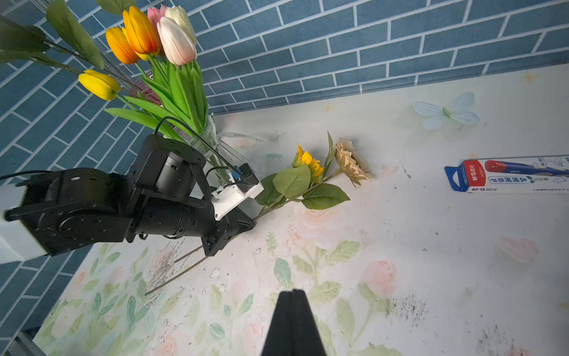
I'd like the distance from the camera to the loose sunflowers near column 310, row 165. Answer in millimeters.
369 mm
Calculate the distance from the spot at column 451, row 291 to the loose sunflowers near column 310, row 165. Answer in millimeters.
265 mm
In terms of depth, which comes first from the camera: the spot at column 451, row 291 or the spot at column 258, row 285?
The spot at column 451, row 291
